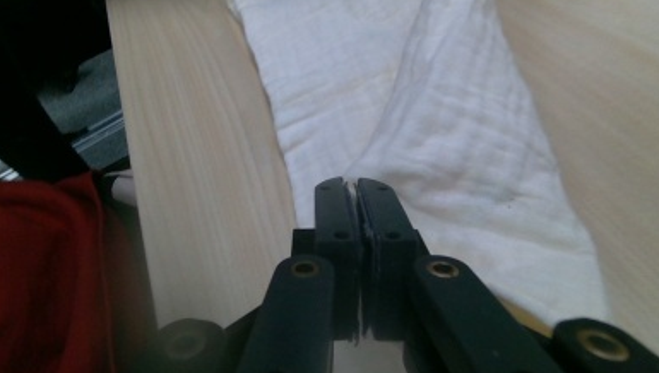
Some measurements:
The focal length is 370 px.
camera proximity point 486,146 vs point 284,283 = Point 284,283
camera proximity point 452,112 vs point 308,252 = Point 308,252
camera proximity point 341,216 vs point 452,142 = Point 341,216
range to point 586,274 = 10 centimetres
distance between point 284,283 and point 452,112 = 12 centimetres
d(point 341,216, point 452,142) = 8 centimetres
